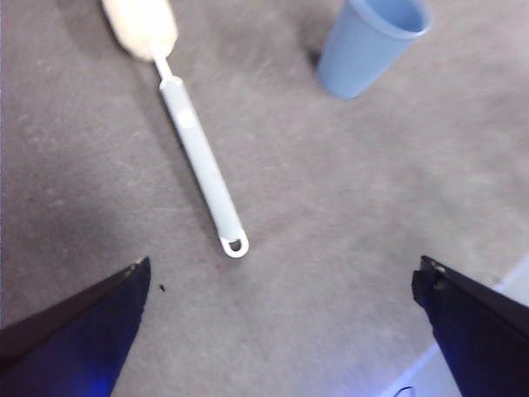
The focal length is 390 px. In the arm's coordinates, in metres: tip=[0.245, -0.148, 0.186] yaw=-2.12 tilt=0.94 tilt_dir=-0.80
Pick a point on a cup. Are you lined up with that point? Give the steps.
Cup: pixel (368, 16)
Going straight down, the gripper lands at: (205, 354)
Error right in the image ≈ 0.099 m
Error up in the image ≈ 0.262 m
Image right, in the arm's axes = (cos(yaw), sin(yaw)) = (cos(-2.12), sin(-2.12)) = (-0.522, -0.853)
Image up, in the arm's axes = (-sin(yaw), cos(yaw)) = (0.853, -0.522)
Move = error right × image right + error up × image up = 0.099 × (-0.522, -0.853) + 0.262 × (0.853, -0.522) = (0.172, -0.221) m
Goal = tip + move = (0.245, -0.148) + (0.172, -0.221) = (0.417, -0.369) m
Length of the move = √(0.172² + (-0.221)²) = 0.280 m
Lined up (within 0.02 m)? 0.280 ≥ 0.02, so no
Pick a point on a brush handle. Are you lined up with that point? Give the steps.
Brush handle: pixel (231, 232)
Going straight down, the gripper lands at: (205, 354)
Error right in the image ≈ 0.009 m
Error up in the image ≈ 0.087 m
Image right, in the arm's axes = (cos(yaw), sin(yaw)) = (cos(-2.12), sin(-2.12)) = (-0.522, -0.853)
Image up, in the arm's axes = (-sin(yaw), cos(yaw)) = (0.853, -0.522)
Move = error right × image right + error up × image up = 0.009 × (-0.522, -0.853) + 0.087 × (0.853, -0.522) = (0.070, -0.053) m
Goal = tip + move = (0.245, -0.148) + (0.070, -0.053) = (0.315, -0.201) m
Length of the move = √(0.070² + (-0.053)²) = 0.088 m
Lined up (within 0.02 m)? 0.088 ≥ 0.02, so no
